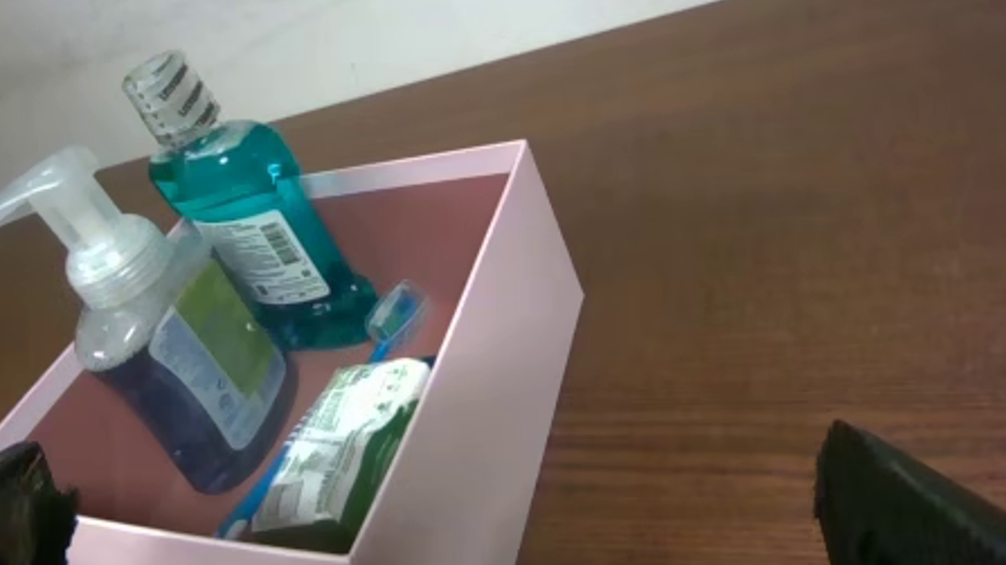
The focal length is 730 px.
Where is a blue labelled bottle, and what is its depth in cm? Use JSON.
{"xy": [223, 163], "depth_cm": 33.3}
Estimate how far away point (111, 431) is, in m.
0.335
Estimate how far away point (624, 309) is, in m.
0.342
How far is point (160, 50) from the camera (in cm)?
73.2
